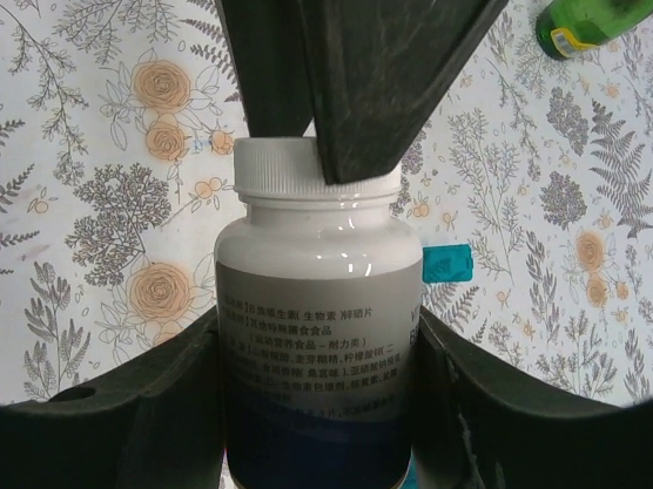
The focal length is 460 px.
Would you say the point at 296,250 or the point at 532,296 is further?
the point at 532,296

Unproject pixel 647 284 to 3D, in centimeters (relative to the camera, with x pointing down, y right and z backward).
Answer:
(4.3, 34.6, -49.3)

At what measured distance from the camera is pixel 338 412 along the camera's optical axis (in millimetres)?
98

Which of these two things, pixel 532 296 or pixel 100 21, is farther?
pixel 532 296

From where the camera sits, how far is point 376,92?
0.078 metres

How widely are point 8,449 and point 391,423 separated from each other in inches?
3.14

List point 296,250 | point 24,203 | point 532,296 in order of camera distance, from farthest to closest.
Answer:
point 532,296 > point 24,203 > point 296,250

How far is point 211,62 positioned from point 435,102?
0.303m

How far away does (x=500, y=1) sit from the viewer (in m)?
0.080

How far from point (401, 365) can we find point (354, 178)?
45 millimetres

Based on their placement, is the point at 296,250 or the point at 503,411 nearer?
the point at 503,411

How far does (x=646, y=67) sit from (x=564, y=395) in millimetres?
631

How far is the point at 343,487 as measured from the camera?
10.4cm

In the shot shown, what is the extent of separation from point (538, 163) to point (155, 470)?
466 mm

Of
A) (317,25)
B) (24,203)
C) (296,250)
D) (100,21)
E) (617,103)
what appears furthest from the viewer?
(617,103)

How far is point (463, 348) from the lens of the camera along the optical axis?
0.100m

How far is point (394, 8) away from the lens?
74 mm

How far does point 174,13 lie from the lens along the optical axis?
339mm

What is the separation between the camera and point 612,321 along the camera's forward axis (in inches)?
18.29

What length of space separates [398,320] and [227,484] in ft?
0.872

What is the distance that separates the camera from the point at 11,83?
29.2 cm

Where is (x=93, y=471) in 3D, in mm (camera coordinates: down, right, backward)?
(28, -29, -56)

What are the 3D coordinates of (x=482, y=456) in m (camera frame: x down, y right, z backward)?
(0.034, 0.025, -0.072)
